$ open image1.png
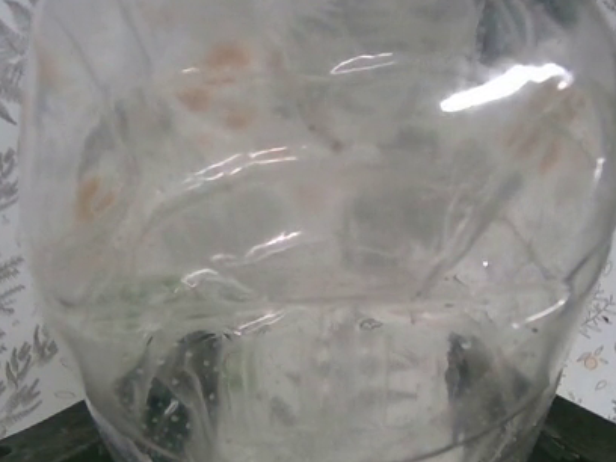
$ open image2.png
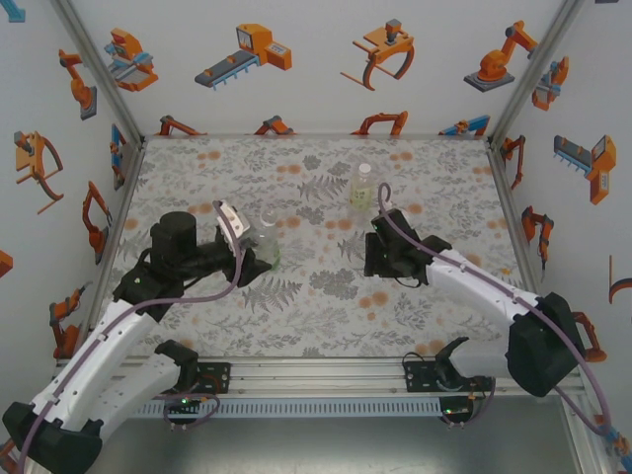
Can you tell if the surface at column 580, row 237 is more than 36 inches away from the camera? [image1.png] no
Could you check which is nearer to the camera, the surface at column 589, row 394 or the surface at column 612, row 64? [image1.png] the surface at column 589, row 394
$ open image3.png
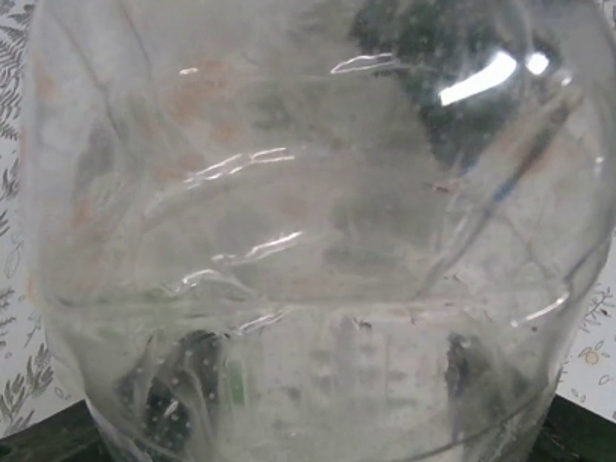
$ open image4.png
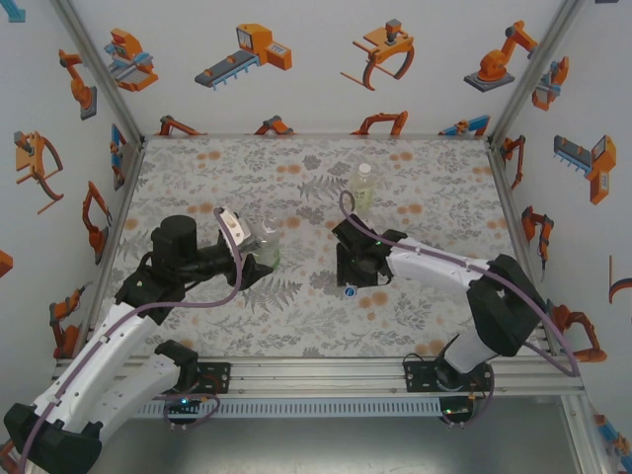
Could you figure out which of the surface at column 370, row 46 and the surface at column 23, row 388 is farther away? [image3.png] the surface at column 23, row 388
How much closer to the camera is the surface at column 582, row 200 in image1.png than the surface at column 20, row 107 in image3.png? 2.6 inches
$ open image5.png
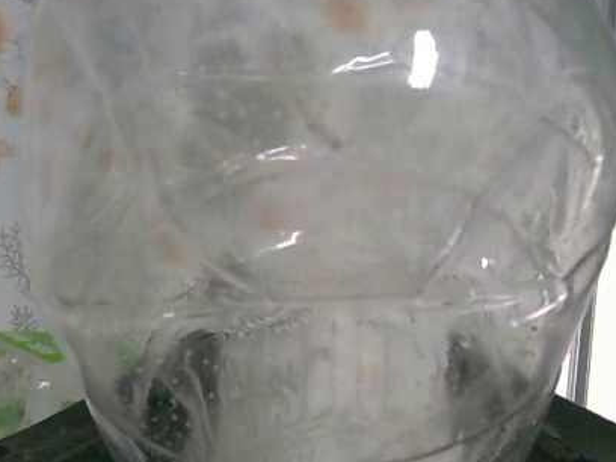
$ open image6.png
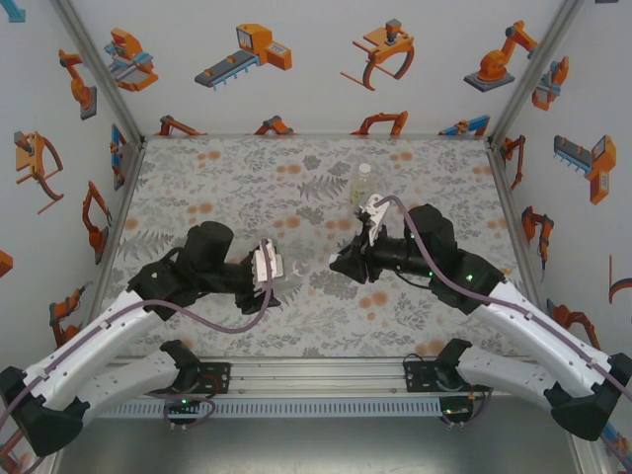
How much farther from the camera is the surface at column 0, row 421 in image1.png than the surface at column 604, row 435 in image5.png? 10.7 inches
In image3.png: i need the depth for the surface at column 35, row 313 around 15.0 inches
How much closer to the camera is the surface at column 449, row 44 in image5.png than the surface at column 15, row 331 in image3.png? 2.4 inches
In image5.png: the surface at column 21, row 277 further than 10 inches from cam yes
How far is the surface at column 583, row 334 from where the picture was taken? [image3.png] around 13.8 inches
